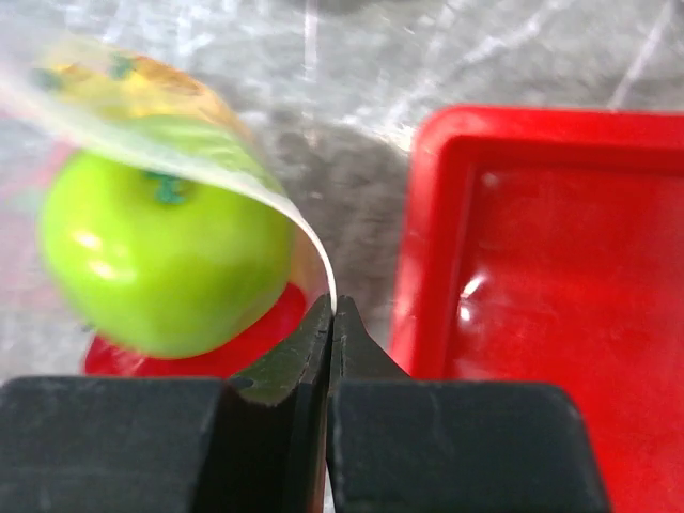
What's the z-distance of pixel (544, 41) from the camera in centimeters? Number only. 23.2
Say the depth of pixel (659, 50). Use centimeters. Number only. 21.4
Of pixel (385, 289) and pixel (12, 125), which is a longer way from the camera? pixel (12, 125)
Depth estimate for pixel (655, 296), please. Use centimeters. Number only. 22.6
